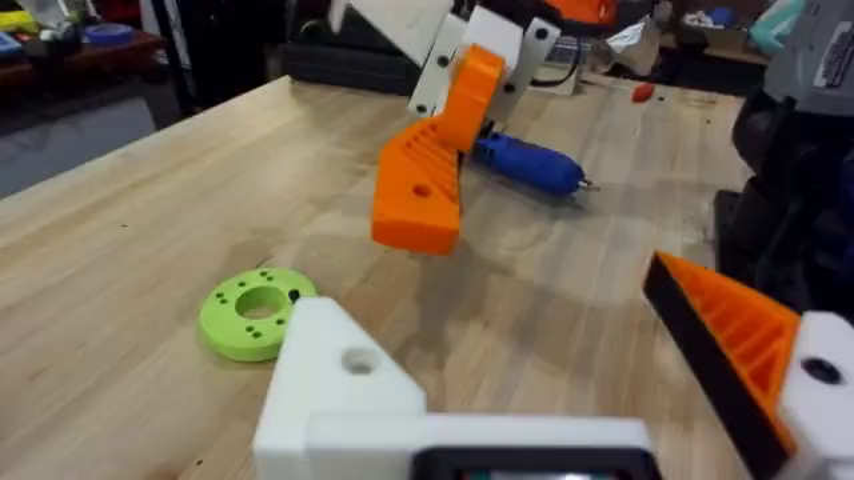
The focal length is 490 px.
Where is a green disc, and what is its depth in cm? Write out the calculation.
Location: (244, 315)
Endpoints: (223, 354), (278, 269)
Size in the image = sqrt((278 - 223)^2 + (354 - 269)^2) = 101 px
Physical size ≈ 8.2 cm
Distance = focal length * physical size / size in the image = 490 * 8.2 / 101 = 39.8 cm
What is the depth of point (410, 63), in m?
0.78
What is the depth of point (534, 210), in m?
0.53
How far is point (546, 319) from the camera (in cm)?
39.8
